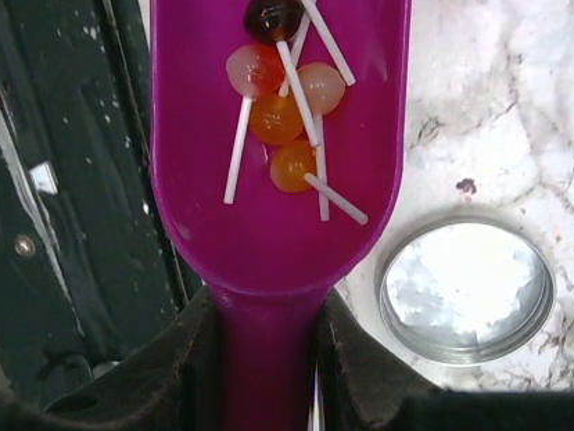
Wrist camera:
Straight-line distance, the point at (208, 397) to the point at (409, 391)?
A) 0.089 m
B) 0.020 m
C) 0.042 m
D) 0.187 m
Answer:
C
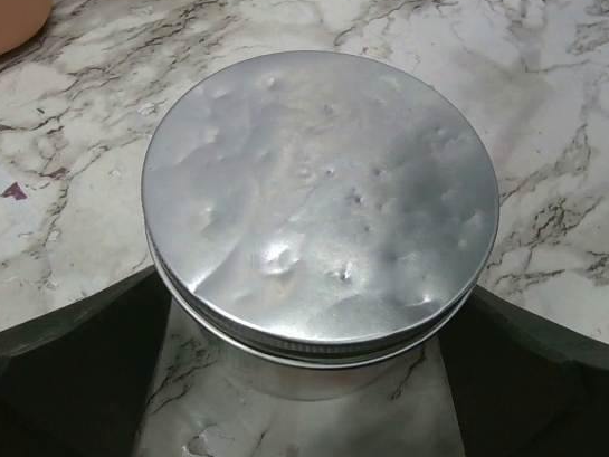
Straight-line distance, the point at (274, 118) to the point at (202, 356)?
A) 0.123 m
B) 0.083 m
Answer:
B
